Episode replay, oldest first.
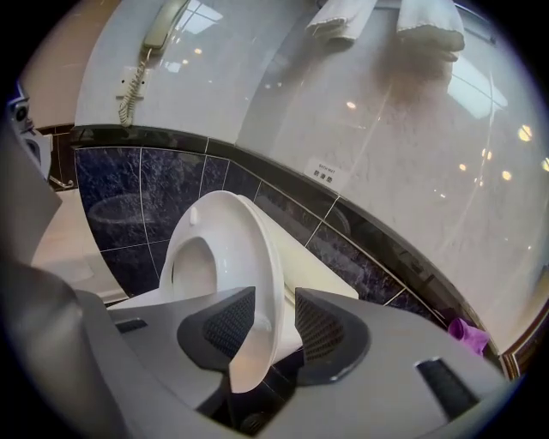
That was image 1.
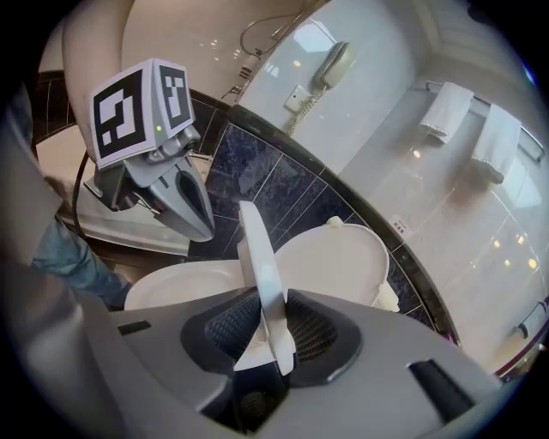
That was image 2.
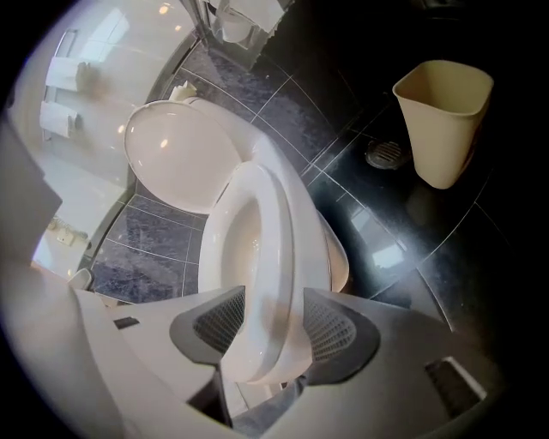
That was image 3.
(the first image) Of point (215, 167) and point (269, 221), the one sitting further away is point (215, 167).
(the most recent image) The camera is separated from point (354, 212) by 45.8 centimetres.
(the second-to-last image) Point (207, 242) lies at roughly 72.4 centimetres from the camera.
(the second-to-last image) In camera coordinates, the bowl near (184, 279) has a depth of 39.2 centimetres.
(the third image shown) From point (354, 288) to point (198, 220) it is 90.0 centimetres.
